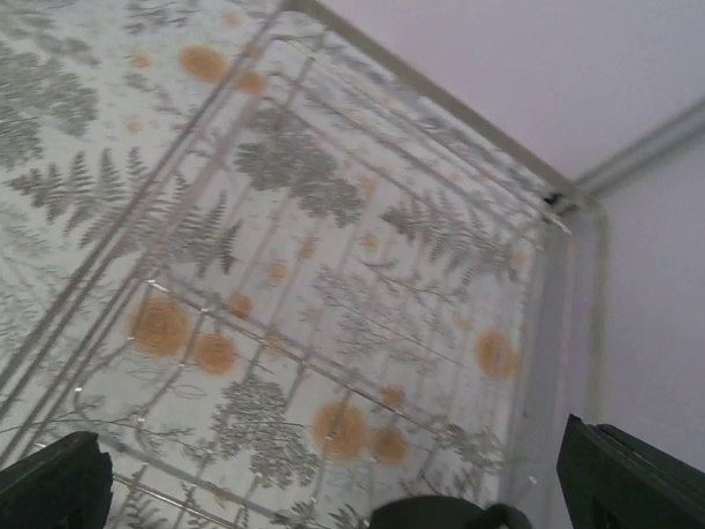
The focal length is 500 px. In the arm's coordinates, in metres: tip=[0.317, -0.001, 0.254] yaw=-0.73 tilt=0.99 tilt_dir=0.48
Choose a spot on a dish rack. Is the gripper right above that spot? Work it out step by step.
Dish rack: at (297, 304)
Going straight down, the gripper lands at: (158, 497)
Error right in the image ≈ 0.083 m
Error up in the image ≈ 0.138 m
Image right, in the arm's axes = (cos(yaw), sin(yaw)) = (cos(-0.73), sin(-0.73)) = (0.745, -0.667)
Image up, in the arm's axes = (-sin(yaw), cos(yaw)) = (0.667, 0.745)
Move = error right × image right + error up × image up = 0.083 × (0.745, -0.667) + 0.138 × (0.667, 0.745) = (0.154, 0.047) m
Target = tip + move = (0.317, -0.001) + (0.154, 0.047) = (0.471, 0.046) m
Length of the move = √(0.154² + 0.047²) = 0.161 m
Lined up (within 0.02 m)? 0.161 ≥ 0.02, so no
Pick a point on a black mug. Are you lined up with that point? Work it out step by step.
Black mug: at (425, 523)
Going straight down, the gripper lands at: (158, 497)
Error right in the image ≈ 0.122 m
Error up in the image ≈ -0.013 m
Image right, in the arm's axes = (cos(yaw), sin(yaw)) = (cos(-0.73), sin(-0.73)) = (0.745, -0.667)
Image up, in the arm's axes = (-sin(yaw), cos(yaw)) = (0.667, 0.745)
Move = error right × image right + error up × image up = 0.122 × (0.745, -0.667) + (-0.013) × (0.667, 0.745) = (0.082, -0.091) m
Target = tip + move = (0.317, -0.001) + (0.082, -0.091) = (0.399, -0.092) m
Length of the move = √(0.082² + (-0.091)²) = 0.122 m
Lined up (within 0.02 m)? 0.122 ≥ 0.02, so no
